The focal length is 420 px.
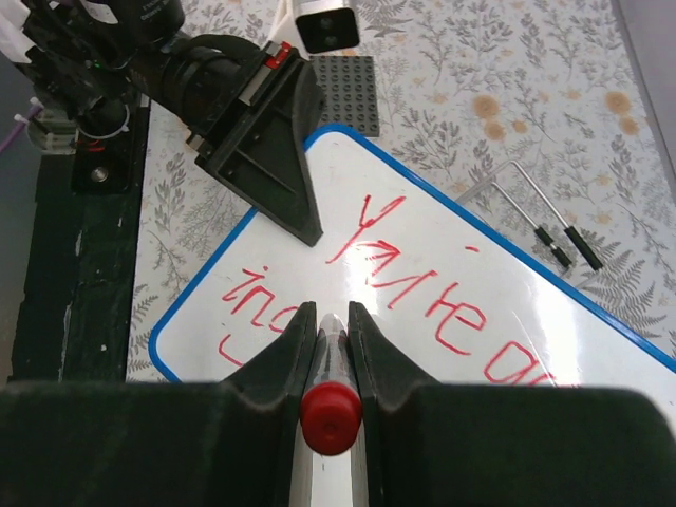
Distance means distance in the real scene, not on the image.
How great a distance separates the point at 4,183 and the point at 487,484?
64.6 cm

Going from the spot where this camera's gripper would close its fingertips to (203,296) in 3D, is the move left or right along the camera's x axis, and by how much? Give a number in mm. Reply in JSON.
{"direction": "left", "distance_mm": 89}

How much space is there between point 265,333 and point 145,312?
264 mm

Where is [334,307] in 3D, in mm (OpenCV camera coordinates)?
(-3, 32, 269)

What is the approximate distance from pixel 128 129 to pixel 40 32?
21.8cm

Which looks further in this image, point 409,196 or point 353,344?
point 409,196

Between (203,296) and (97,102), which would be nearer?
(203,296)

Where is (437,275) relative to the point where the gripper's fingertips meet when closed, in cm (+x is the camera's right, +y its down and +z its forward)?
(6.4, -0.8, 11.3)

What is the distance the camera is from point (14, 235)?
0.488 metres

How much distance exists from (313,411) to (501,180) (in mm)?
547

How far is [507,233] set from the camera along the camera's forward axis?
0.529 meters

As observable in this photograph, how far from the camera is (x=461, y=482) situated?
3.0 centimetres

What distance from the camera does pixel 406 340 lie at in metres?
0.258

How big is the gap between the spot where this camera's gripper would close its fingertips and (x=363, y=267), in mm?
124

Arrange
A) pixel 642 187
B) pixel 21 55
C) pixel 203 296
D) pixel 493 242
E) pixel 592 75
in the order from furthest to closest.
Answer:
pixel 592 75
pixel 642 187
pixel 21 55
pixel 203 296
pixel 493 242

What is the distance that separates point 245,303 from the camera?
0.904ft

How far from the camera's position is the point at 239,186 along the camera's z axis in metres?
0.276

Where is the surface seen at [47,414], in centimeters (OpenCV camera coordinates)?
(-2.4, 1.3, 3.3)

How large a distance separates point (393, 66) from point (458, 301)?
1.491ft

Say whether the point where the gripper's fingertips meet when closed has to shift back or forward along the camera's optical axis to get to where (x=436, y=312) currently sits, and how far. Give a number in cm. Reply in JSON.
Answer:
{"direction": "forward", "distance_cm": 11.0}

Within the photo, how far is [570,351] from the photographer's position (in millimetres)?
237

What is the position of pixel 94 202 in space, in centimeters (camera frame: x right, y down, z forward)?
(-30.0, -6.9, 50.7)

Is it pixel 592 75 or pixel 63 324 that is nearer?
pixel 63 324

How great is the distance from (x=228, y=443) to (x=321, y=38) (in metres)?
0.311

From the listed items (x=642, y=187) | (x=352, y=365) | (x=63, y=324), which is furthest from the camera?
(x=642, y=187)

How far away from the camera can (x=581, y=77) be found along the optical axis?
24.10 inches

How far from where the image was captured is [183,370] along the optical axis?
272mm
